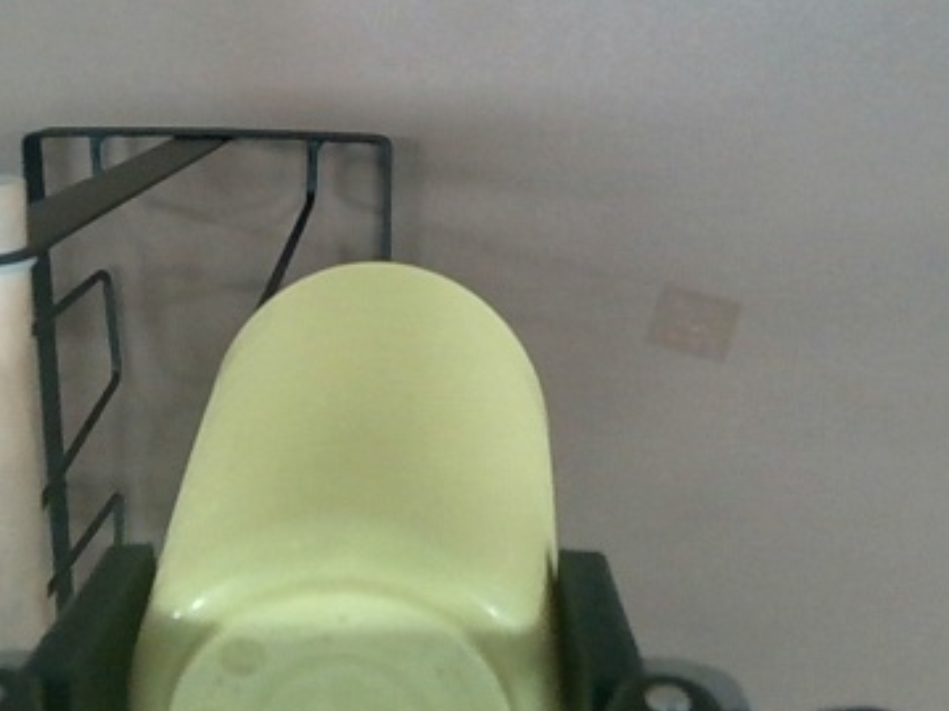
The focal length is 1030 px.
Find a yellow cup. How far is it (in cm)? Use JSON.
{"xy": [344, 691], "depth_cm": 12.3}
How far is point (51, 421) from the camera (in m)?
0.388
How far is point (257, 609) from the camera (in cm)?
12.3
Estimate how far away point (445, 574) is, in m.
0.124
